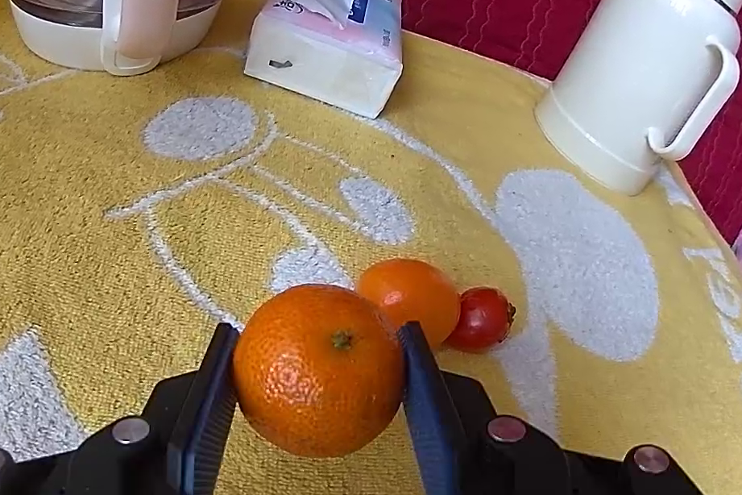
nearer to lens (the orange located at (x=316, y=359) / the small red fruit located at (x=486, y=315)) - The orange.
